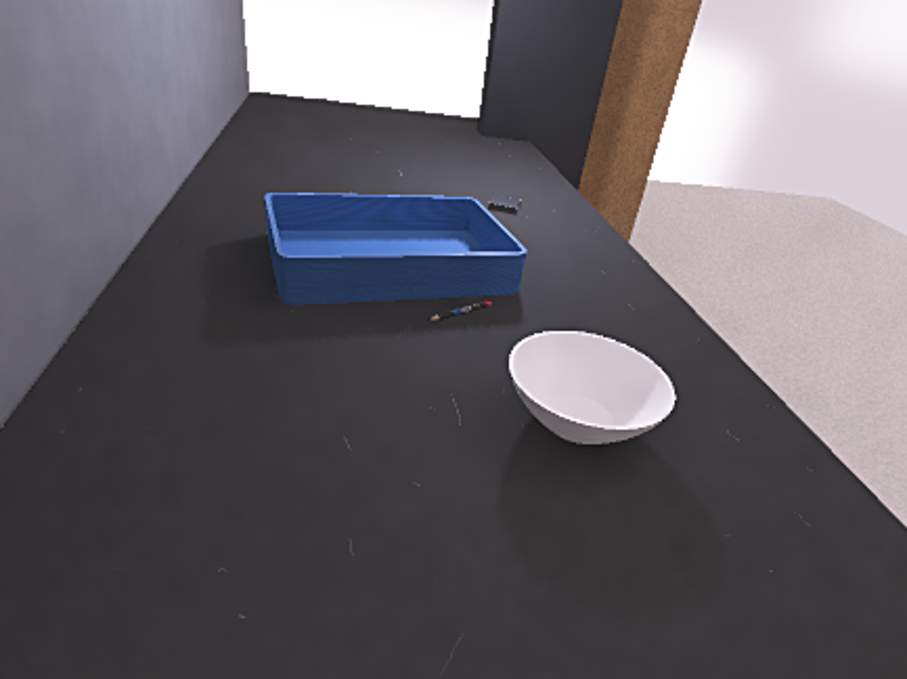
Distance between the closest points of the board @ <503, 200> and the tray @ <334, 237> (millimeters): 147 millimetres
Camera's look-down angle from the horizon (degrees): 31 deg
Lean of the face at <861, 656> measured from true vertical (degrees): 90 deg
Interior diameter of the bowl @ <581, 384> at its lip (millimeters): 156 millimetres
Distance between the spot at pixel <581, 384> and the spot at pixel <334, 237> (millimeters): 463 millimetres
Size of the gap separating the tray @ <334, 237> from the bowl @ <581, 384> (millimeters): 189 millimetres
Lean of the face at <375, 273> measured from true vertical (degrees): 0 deg
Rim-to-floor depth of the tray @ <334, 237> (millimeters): 55 millimetres
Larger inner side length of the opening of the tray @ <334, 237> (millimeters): 313 millimetres
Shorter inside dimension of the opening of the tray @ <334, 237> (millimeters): 213 millimetres
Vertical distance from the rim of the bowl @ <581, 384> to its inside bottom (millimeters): 53 millimetres
